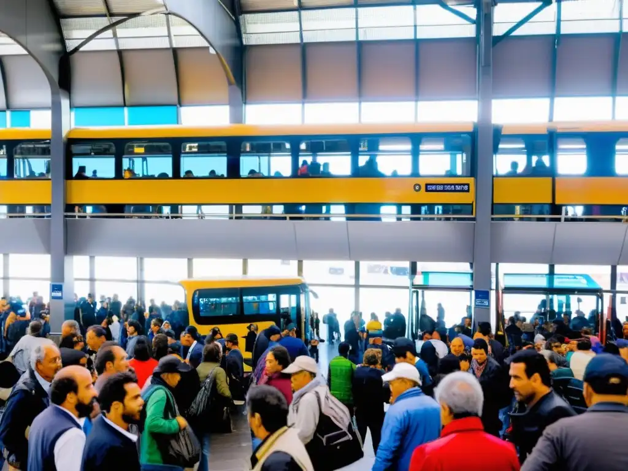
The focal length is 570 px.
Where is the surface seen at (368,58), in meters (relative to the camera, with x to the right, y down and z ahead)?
(1.90, -6.18, 19.95)

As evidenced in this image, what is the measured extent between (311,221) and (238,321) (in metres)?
3.09

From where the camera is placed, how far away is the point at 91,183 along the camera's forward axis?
15461 millimetres

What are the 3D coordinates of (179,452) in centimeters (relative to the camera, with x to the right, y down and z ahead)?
(-110, 178, 468)

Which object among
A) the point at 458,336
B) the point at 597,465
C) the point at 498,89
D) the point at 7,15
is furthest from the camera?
the point at 498,89

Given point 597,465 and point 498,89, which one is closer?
point 597,465

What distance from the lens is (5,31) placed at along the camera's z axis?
1312cm

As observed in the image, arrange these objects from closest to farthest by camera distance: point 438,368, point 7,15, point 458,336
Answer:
point 438,368 → point 458,336 → point 7,15

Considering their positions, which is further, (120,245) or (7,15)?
(120,245)

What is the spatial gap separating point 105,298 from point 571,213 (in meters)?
15.2

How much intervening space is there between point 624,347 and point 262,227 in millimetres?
9232

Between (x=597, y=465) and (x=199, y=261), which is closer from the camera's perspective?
(x=597, y=465)

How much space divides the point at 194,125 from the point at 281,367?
34.4ft

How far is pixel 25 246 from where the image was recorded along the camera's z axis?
52.7ft

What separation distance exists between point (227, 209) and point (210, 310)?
8.78 ft

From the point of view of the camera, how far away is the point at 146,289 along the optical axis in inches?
815

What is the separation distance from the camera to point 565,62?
62.2 ft

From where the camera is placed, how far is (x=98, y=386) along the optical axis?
476 cm

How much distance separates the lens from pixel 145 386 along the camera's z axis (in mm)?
5465

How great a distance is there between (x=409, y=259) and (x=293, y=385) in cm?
961

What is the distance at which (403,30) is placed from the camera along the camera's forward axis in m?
19.7

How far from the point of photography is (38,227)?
15.9 m

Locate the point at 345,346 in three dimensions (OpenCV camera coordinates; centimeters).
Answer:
(41, 146, 750)
